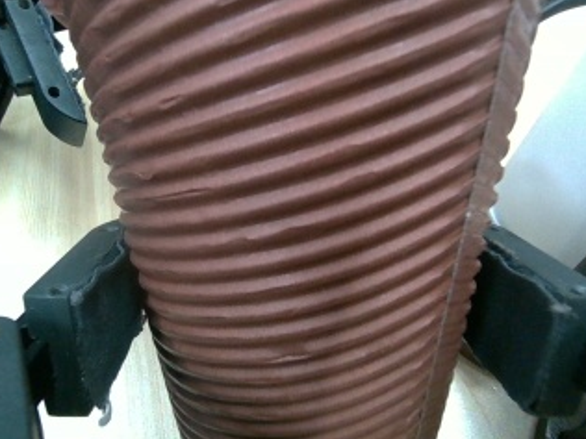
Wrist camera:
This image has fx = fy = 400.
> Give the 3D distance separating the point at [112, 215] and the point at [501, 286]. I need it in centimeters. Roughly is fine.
roughly 24 cm
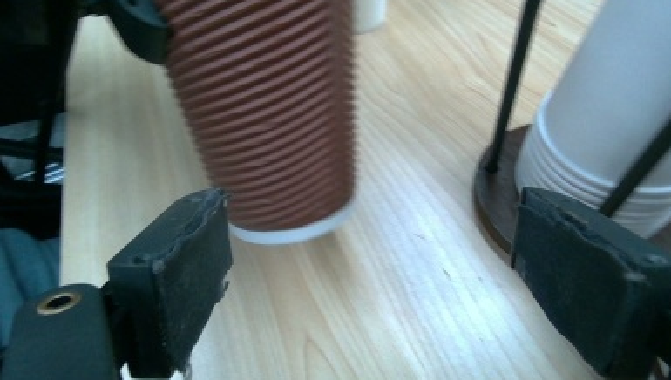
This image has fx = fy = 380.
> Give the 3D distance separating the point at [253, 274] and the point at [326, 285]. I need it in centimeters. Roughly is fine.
roughly 4 cm
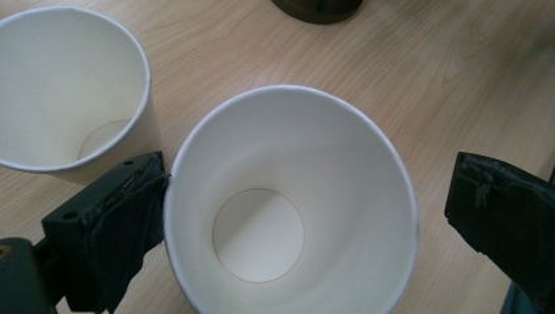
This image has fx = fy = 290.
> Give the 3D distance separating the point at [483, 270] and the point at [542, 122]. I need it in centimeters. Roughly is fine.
roughly 18 cm
